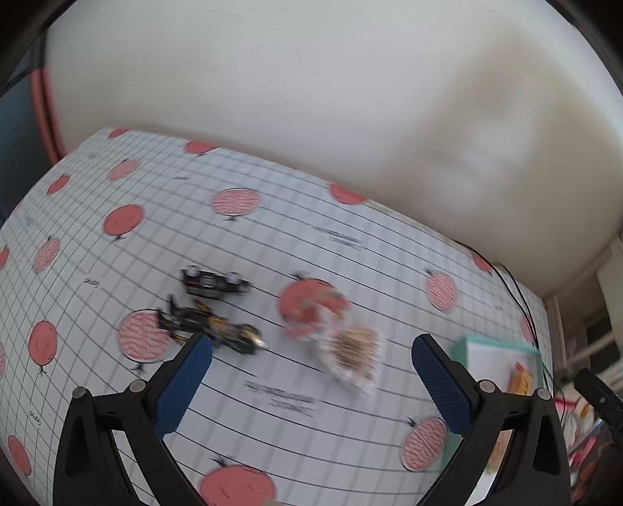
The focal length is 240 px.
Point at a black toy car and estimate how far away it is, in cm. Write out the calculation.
Location: (212, 283)
Endpoints: (211, 299), (217, 271)
Apparent size = sqrt((217 - 211)^2 + (299 - 271)^2) = 29 px
Real size: about 2.8 cm
Depth = focal length * real size / apparent size = 240 * 2.8 / 29 = 23.2 cm
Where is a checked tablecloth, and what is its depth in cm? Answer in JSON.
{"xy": [273, 249], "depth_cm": 29.0}
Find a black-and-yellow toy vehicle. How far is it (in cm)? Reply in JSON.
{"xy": [214, 329], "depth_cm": 19.4}
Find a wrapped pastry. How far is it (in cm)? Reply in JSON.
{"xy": [352, 356], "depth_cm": 20.6}
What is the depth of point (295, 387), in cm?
20.8
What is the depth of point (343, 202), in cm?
36.4
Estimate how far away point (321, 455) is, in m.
0.174
